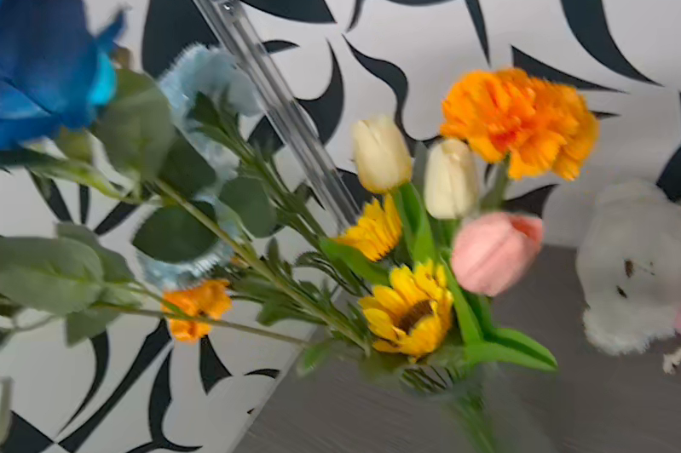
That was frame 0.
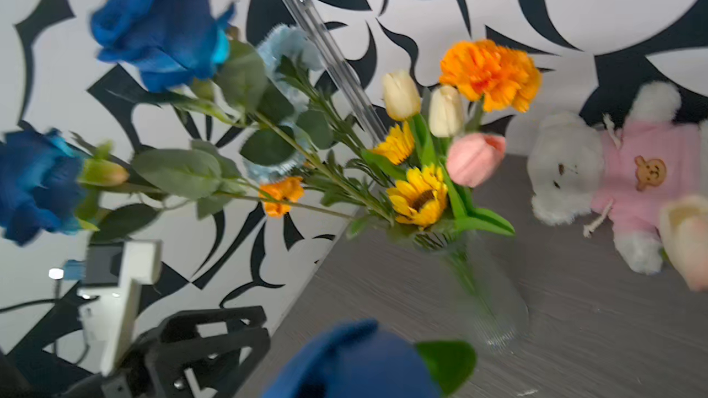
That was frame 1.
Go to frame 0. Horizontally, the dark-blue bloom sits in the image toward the left.
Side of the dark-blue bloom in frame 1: left.
